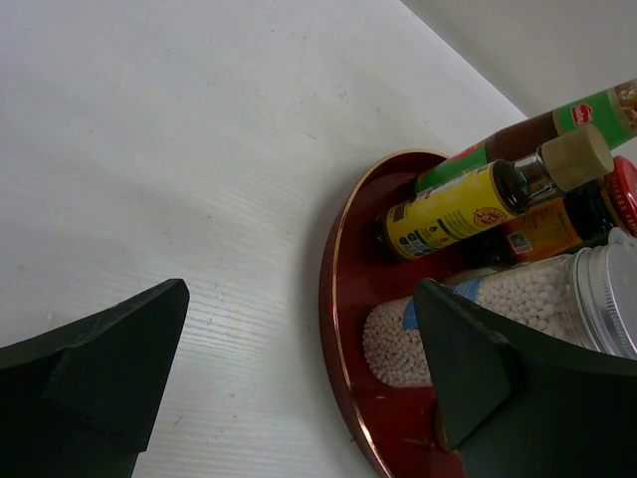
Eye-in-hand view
Q: What's the sideways correction so the jaws line up with the beige cap at column 578, row 156?
A: Best guess: 141 mm right.
Q: Please say distance from gripper finger tip until the round dark-red tray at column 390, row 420.
A: It measures 162 mm.
Q: how far till the fingertips are even with the beige cap at column 578, row 156
A: Roughly 77 mm.
